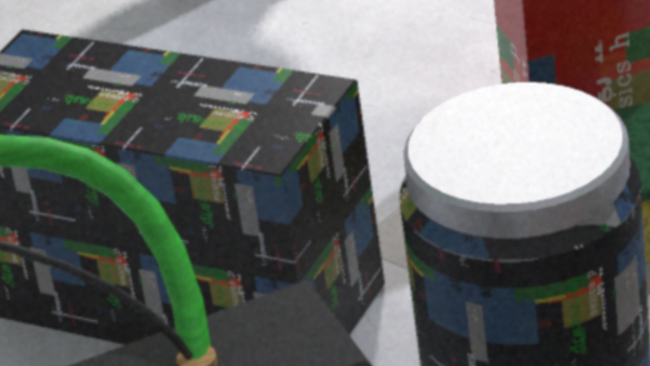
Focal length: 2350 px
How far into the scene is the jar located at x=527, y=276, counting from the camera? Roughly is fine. 81 centimetres
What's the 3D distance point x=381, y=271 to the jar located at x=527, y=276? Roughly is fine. 16 centimetres
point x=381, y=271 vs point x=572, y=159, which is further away Point x=381, y=271
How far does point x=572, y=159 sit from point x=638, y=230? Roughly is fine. 4 centimetres
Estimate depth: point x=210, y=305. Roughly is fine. 92 centimetres
